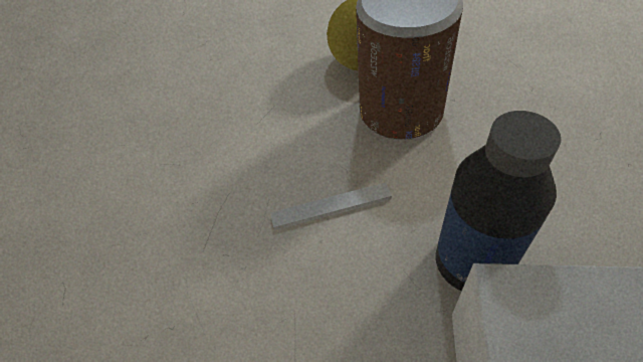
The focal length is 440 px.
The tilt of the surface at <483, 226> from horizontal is 90 deg.
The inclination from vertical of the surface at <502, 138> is 90 deg.
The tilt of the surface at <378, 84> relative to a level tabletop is 90 deg.
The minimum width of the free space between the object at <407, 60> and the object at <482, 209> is 8.8 cm.
